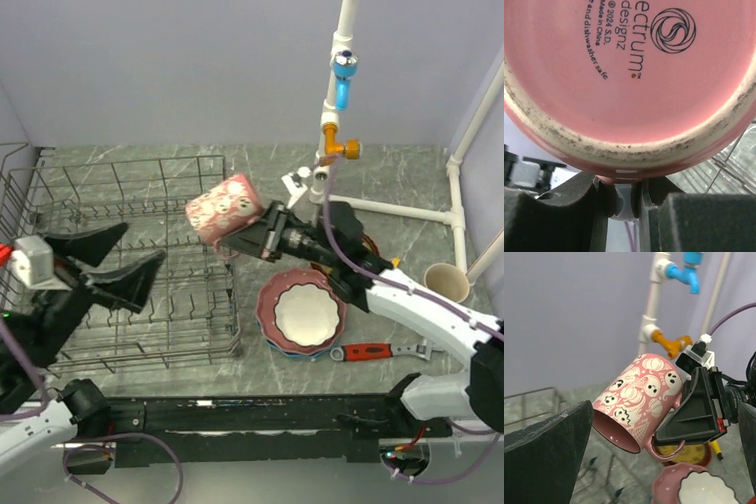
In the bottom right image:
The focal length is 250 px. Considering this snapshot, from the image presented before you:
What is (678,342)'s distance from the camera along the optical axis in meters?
0.565

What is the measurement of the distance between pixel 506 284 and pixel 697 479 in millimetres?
612

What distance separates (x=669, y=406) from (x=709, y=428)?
6.3 cm

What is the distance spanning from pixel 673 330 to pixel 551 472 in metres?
0.955

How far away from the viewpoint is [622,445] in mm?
327

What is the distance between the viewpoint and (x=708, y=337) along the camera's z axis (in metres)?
0.398

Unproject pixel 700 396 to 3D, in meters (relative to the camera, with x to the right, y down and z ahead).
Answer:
(0.100, 0.026, 0.344)

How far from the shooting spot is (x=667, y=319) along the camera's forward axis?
96.4 centimetres

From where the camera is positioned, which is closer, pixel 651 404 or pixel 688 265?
pixel 651 404

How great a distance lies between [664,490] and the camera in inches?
21.34

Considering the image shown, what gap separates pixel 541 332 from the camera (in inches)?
28.61

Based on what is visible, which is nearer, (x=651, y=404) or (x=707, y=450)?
(x=651, y=404)

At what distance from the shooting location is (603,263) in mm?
715

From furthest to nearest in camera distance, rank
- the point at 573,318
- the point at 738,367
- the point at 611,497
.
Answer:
the point at 738,367 > the point at 573,318 > the point at 611,497

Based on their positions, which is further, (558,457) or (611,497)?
(611,497)

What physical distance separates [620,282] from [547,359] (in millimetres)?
311

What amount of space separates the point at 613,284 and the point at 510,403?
44.5cm

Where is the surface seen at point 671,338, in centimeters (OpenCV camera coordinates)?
(17.6, -16.5, 103.3)

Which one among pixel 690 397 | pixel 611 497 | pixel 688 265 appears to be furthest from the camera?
pixel 611 497

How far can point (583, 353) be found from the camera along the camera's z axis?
2.739 ft

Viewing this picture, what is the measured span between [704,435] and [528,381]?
601mm

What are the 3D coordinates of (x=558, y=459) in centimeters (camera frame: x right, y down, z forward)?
(-3.0, 3.5, 11.5)

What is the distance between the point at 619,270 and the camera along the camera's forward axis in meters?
0.749
